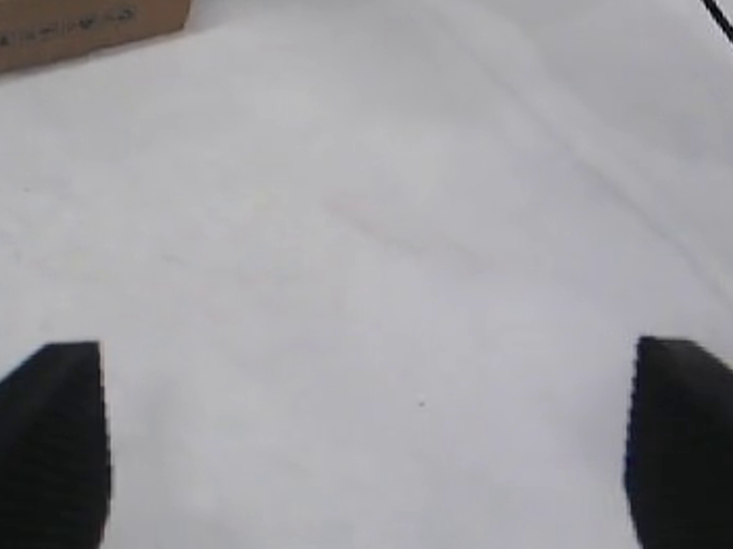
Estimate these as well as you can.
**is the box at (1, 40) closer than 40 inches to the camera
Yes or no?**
Yes

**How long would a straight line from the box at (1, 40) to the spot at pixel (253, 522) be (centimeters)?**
24.8 centimeters

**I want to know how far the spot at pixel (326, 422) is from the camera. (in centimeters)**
44.9 centimeters

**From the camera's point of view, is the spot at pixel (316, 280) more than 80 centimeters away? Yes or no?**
No

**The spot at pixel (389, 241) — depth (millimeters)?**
508 millimeters

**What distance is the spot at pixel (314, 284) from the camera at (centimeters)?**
48.3 centimeters

